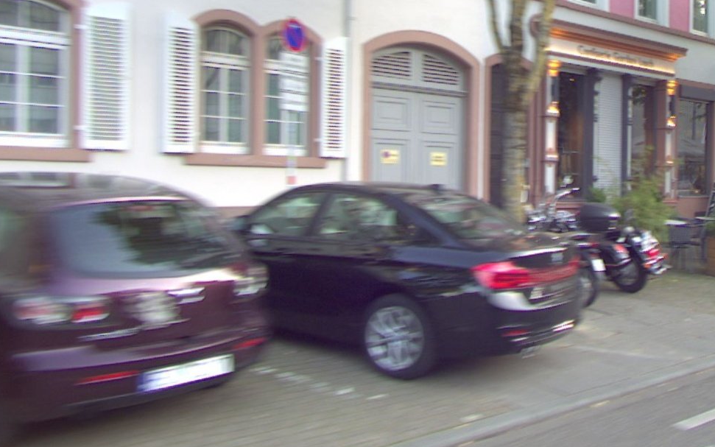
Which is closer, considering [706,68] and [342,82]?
[342,82]

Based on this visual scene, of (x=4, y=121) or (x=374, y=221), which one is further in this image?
(x=4, y=121)

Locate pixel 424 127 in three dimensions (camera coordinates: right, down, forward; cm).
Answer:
(120, -164, 1284)

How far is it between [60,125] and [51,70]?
3.03 ft

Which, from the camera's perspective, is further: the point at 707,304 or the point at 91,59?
the point at 91,59

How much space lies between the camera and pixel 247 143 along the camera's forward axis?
11095mm

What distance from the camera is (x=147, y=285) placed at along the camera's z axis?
430 cm

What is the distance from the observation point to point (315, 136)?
11493mm

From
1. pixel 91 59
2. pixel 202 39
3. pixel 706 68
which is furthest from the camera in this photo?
pixel 706 68

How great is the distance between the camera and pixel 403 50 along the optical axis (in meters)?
12.6

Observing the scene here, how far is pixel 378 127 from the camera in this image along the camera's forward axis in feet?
40.5

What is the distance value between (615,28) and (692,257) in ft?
17.5

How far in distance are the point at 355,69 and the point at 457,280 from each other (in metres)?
6.95

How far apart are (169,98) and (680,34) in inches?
482

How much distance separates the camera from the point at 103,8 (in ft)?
31.9

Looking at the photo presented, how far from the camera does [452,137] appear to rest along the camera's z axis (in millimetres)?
13220

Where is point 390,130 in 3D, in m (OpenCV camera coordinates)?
(0.59, -1.53, 12.53)

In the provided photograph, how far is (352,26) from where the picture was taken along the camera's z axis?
38.0ft

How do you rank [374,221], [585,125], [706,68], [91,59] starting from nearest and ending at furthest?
[374,221] → [91,59] → [585,125] → [706,68]

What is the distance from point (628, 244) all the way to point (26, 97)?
26.1 feet

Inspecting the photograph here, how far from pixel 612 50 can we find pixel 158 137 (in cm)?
951

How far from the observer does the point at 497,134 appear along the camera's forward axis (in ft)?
45.0

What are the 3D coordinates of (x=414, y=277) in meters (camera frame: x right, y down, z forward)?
(0.44, 0.39, 5.54)
